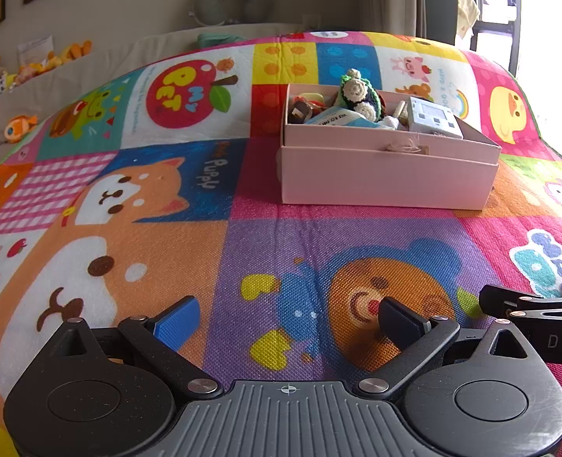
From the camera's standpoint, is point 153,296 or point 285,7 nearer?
point 153,296

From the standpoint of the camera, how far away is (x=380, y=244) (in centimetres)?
19.9

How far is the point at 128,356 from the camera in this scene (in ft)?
0.278

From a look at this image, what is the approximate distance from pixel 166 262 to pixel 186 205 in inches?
2.81

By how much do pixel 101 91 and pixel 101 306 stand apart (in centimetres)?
43.8

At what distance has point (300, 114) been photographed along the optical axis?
292 mm

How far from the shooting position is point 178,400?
0.199ft

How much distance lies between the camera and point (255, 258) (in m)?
0.189

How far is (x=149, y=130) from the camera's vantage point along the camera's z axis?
380 millimetres

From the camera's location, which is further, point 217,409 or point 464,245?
point 464,245

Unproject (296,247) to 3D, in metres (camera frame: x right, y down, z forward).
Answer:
(0.011, 0.013, 0.198)

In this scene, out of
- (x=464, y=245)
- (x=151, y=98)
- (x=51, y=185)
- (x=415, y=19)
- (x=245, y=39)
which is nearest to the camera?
(x=464, y=245)

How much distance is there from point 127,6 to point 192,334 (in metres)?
1.440

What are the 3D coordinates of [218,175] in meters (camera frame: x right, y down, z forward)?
(-0.063, -0.054, 0.287)

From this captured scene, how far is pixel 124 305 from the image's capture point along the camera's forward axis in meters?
0.155

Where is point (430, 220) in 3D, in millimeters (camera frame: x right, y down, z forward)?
(125, -7, 221)

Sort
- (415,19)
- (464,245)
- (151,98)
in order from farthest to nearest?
(415,19)
(151,98)
(464,245)

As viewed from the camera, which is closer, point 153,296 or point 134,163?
point 153,296

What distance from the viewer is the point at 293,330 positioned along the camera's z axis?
14.5cm

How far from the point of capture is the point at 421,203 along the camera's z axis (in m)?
0.232

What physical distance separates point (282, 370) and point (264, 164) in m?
0.225

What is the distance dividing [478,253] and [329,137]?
146mm

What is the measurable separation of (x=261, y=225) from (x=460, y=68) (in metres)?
0.480
